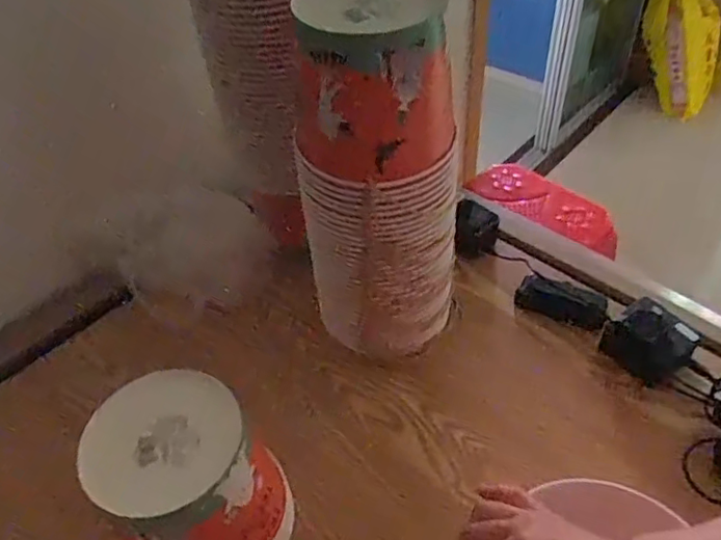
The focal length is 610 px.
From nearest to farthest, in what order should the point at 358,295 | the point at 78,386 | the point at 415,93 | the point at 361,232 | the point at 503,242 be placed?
the point at 415,93 < the point at 361,232 < the point at 358,295 < the point at 78,386 < the point at 503,242

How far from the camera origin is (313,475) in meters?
0.647

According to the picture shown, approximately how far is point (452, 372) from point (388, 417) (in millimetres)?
96

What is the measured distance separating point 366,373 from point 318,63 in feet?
1.209

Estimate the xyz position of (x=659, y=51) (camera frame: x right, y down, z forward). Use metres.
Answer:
(0.988, -0.724, 2.017)

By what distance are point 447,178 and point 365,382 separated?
10.50 inches

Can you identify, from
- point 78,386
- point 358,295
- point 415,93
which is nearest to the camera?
point 415,93

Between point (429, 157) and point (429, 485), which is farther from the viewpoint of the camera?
point (429, 485)

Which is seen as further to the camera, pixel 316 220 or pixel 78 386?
pixel 78 386

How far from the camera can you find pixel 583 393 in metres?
0.684

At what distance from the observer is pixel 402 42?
0.470 m

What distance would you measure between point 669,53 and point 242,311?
6.245ft

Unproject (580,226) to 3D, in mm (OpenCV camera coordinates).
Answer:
(401, -79, 1114)

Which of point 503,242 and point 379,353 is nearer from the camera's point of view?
point 379,353

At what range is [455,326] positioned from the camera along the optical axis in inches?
29.36

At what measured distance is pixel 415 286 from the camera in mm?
650

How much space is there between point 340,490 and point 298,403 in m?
0.115

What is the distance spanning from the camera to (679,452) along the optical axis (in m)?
0.620

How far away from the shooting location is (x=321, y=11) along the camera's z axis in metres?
0.485

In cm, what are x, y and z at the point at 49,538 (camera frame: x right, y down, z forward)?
(-31.0, 26.7, 60.7)

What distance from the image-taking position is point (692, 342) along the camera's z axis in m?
0.671

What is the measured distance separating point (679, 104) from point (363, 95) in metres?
2.229

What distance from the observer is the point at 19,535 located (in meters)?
0.607
